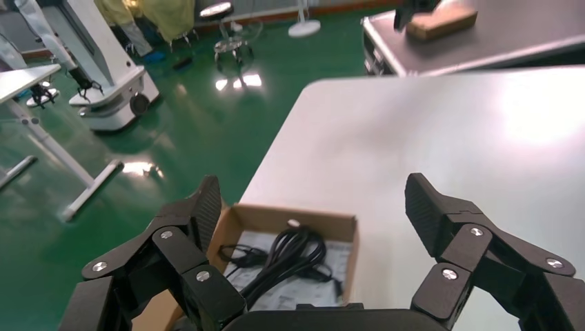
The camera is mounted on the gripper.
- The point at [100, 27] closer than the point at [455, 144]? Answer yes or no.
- no
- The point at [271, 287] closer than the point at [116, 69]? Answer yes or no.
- yes
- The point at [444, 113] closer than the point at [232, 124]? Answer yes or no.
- yes
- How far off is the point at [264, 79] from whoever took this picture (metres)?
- 2.51 m
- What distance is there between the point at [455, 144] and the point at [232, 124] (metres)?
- 1.78 m
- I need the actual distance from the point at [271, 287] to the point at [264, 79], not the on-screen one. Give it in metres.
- 2.34 m
